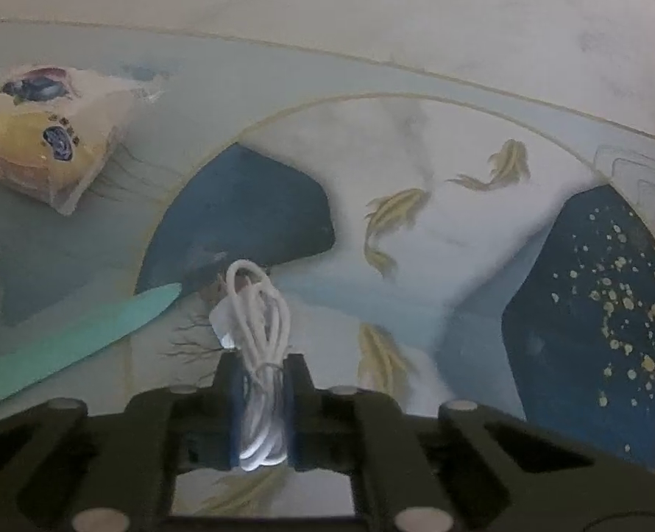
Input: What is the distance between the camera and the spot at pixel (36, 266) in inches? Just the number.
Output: 8.1
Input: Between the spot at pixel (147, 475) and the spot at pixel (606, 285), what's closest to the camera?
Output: spot at pixel (147, 475)
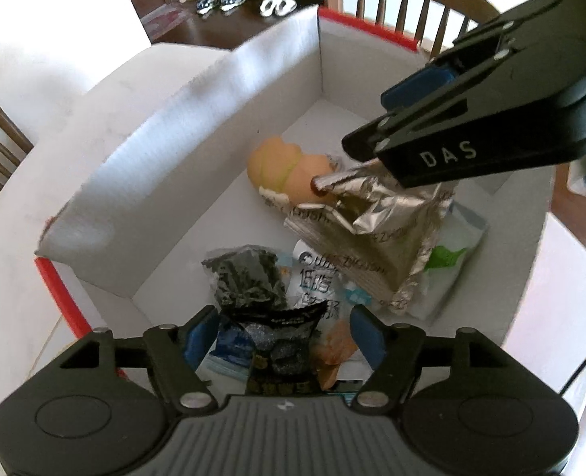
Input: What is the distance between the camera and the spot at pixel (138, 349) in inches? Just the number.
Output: 3.3
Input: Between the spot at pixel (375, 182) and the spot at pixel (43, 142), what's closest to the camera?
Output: spot at pixel (375, 182)
